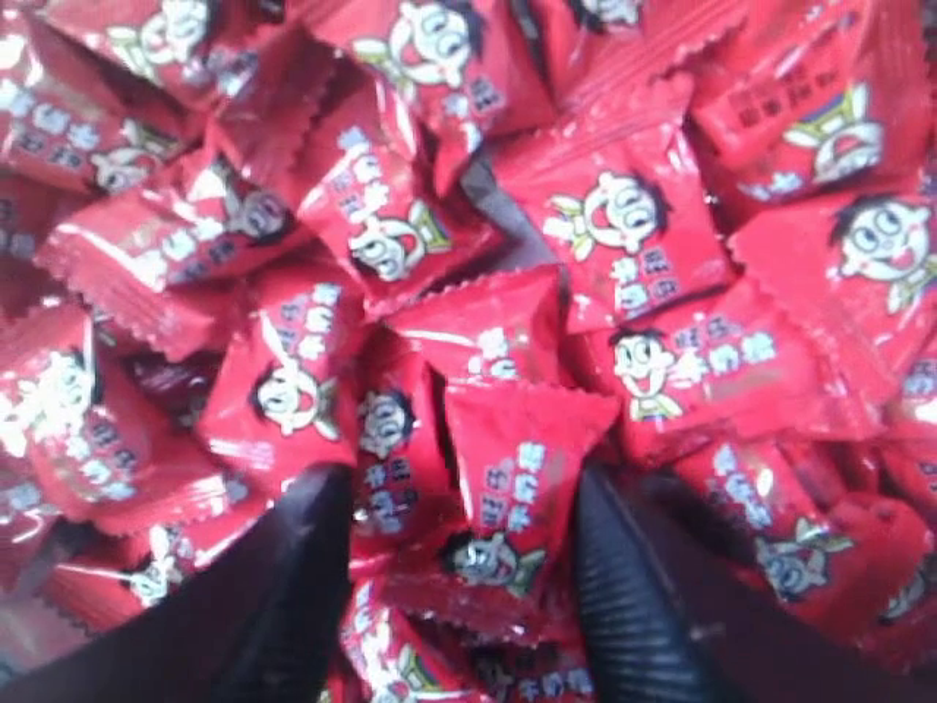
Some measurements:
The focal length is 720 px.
How far should you strafe to line up with the red candy at <278, 416>? A rough figure will do. Spell it out. three centimetres left
How far away does the red candy at <278, 416> sit from the point where this was shot? A rough figure will do. Spell it out. eleven centimetres
